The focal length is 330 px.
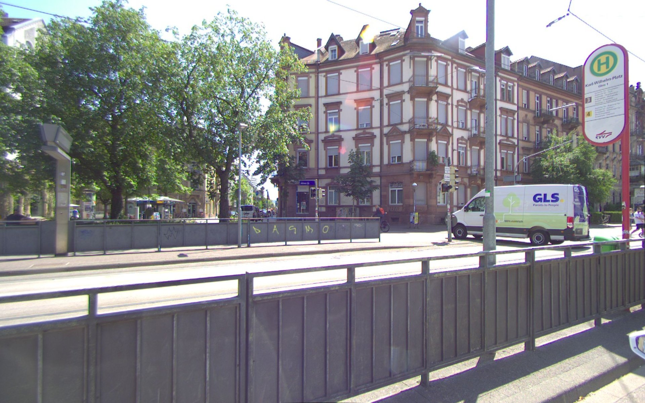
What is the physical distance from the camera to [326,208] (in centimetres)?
3401

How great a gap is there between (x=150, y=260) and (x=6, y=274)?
273cm

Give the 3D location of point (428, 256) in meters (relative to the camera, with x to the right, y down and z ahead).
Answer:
(3.21, 1.55, 10.25)

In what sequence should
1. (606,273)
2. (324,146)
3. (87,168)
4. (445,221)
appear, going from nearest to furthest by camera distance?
(606,273)
(445,221)
(87,168)
(324,146)

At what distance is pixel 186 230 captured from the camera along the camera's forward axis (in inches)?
424

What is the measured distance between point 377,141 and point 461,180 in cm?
908

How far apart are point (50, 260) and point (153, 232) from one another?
2.69 metres

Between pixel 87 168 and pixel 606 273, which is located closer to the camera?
pixel 606 273

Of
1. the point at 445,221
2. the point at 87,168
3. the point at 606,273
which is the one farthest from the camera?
the point at 87,168

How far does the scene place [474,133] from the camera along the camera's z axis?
32.1 m

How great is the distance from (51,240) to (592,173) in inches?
1608

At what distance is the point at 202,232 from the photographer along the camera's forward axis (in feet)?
36.0

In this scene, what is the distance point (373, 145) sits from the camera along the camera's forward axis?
32.2 meters

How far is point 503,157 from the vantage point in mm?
35971

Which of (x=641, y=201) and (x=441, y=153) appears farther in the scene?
(x=641, y=201)

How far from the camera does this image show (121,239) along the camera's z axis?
9877mm

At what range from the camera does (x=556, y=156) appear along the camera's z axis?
107 ft

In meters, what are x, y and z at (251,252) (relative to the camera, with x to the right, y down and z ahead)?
(-2.20, 1.39, 9.87)

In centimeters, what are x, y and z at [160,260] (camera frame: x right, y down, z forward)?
(-432, 144, 870)

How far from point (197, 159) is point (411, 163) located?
17851mm

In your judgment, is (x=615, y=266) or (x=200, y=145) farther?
(x=200, y=145)

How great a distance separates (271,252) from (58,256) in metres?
5.58

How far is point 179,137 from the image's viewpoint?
59.1 ft
